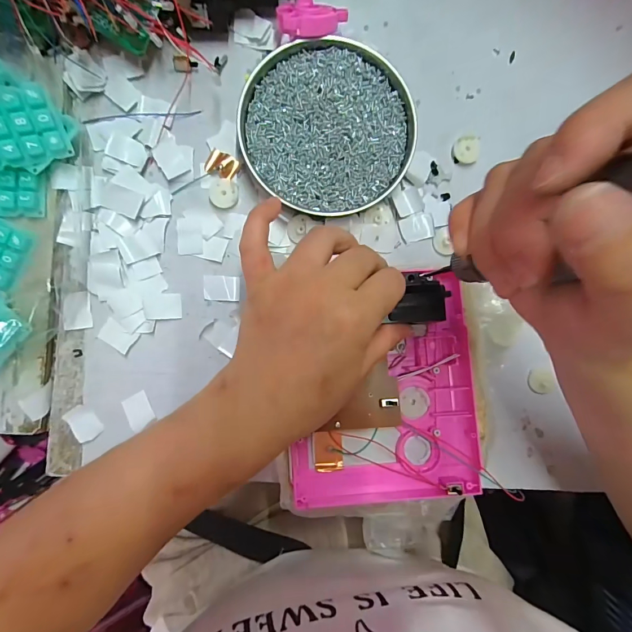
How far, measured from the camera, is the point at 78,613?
0.661ft

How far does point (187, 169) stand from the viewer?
29.2 cm

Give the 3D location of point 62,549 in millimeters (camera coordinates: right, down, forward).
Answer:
(-132, 122, 189)

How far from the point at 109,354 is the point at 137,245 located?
0.297 feet

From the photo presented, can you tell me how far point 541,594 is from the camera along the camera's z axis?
0.655 metres

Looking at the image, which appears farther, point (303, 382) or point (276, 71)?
point (276, 71)

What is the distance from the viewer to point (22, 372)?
0.277 metres

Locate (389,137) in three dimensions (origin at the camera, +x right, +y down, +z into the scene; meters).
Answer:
(0.058, -0.141, 0.285)

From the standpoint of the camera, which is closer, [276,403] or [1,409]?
[276,403]

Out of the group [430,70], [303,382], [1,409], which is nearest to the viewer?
[303,382]

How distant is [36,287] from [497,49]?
43.2 cm

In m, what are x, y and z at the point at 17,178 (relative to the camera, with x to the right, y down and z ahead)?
(-0.220, -0.101, 0.266)

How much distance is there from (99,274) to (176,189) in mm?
91

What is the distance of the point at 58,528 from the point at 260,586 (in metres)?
0.131

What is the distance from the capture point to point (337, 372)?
0.189 m

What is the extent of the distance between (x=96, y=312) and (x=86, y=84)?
179 mm

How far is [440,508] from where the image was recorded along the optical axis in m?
0.271

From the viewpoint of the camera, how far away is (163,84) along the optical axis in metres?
0.295

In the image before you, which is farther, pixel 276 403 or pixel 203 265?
pixel 203 265

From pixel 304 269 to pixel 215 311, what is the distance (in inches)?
4.79

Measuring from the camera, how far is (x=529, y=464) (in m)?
0.311

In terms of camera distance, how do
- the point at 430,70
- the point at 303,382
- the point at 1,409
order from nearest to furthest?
the point at 303,382
the point at 1,409
the point at 430,70

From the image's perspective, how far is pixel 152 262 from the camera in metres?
0.292
